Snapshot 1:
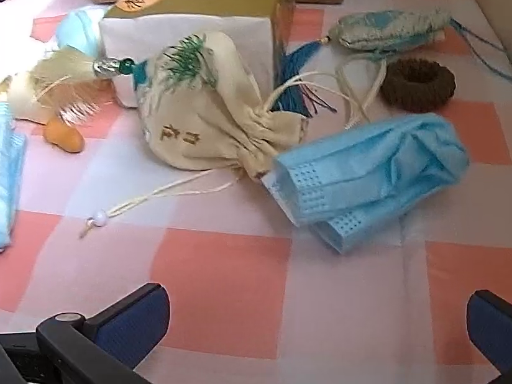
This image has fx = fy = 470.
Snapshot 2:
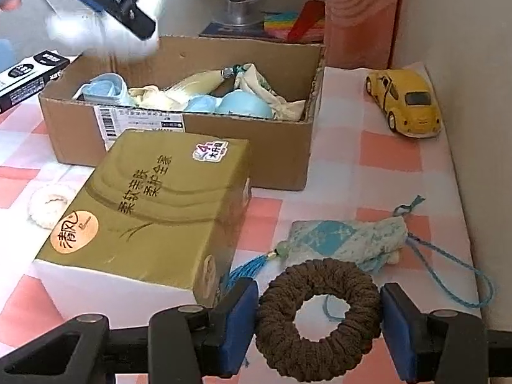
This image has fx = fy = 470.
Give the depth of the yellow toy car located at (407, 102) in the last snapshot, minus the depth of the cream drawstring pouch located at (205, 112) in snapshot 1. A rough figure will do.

215 millimeters

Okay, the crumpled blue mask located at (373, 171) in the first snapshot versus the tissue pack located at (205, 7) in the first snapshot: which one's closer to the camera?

The crumpled blue mask

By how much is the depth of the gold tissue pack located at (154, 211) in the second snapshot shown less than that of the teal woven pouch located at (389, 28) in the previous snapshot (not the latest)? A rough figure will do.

42 millimeters

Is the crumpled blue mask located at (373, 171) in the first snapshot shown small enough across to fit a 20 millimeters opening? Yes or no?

No

